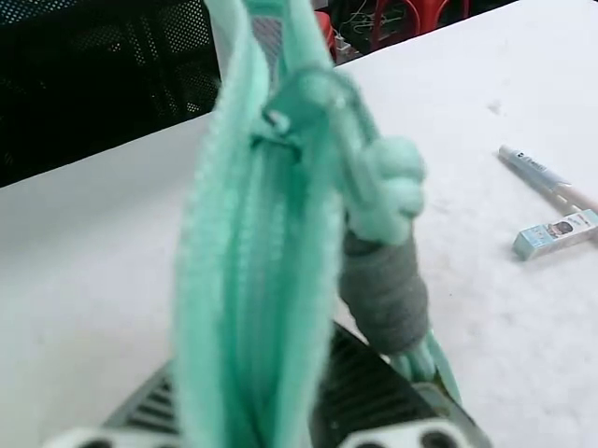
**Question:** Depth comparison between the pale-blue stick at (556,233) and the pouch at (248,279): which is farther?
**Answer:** pale-blue stick

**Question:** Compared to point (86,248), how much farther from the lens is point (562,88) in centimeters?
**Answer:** 8.7

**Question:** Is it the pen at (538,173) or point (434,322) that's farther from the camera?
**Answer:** pen at (538,173)

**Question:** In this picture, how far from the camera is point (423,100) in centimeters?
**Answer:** 43.2

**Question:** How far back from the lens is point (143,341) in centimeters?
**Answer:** 27.9

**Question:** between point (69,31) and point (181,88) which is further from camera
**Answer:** point (181,88)

